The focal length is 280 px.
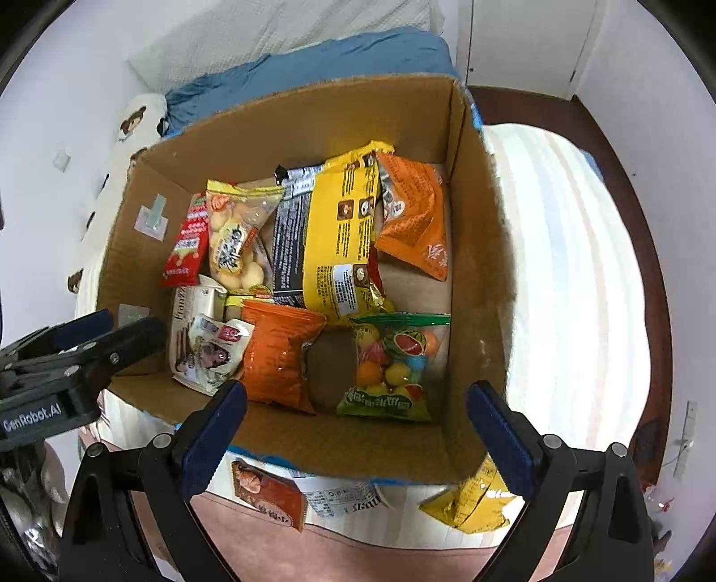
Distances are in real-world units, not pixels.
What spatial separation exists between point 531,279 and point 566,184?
14.0 cm

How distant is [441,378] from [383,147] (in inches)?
8.51

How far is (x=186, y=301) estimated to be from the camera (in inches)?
10.27

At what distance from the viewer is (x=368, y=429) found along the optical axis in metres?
0.20

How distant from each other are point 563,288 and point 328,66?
3.756 feet

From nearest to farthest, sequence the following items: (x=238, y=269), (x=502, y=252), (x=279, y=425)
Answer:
(x=502, y=252) < (x=279, y=425) < (x=238, y=269)

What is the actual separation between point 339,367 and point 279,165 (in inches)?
8.71

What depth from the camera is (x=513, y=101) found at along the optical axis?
1.21 m

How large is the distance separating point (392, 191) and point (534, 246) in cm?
14.9

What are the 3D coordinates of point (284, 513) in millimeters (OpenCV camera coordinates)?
(-83, 242, 240)

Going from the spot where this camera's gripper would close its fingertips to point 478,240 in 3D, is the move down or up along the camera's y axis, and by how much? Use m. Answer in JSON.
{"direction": "up", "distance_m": 0.077}

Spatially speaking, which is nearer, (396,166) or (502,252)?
(502,252)

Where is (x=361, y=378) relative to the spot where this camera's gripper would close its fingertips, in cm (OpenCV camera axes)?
(0.3, 2.5, 8.6)

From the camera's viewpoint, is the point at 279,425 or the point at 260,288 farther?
the point at 260,288

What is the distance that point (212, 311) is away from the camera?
0.834ft

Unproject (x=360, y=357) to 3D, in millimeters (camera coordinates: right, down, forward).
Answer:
(3, 45, 222)

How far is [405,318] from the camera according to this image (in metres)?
0.21

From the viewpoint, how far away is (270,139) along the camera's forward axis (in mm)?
230

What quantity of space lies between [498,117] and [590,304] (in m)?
1.57

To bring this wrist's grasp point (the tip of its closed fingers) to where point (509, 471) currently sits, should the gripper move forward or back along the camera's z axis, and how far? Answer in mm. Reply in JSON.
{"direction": "back", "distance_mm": 64}

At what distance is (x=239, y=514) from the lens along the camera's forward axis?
255 mm

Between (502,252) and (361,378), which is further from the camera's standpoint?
(361,378)

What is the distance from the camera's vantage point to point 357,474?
0.402 ft

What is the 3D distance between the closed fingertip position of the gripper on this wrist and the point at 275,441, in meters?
0.08

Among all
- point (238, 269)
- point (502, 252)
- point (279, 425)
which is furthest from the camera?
point (238, 269)

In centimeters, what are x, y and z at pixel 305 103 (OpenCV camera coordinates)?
(-4.3, -16.6, 18.7)

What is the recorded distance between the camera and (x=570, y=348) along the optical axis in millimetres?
203
